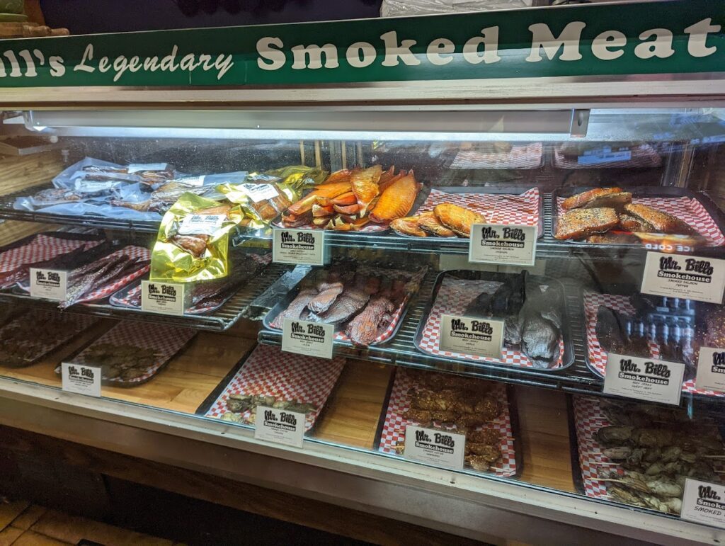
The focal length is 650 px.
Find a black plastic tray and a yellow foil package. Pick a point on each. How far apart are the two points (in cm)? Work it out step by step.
Black plastic tray: at (295, 292), depth ≈ 118.9 cm
Yellow foil package: at (270, 192), depth ≈ 114.4 cm
Gap in the image plane ≈ 18.1 cm
Depth gap = 118.9 - 114.4 = 4.5 cm
Distance = sqrt(gap in the image plane^2 + depth gap^2) = sqrt(18.1^2 + 4.5^2) = 18.7 cm
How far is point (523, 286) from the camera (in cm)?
111.6
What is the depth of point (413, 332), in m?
1.074
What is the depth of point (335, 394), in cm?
121.6
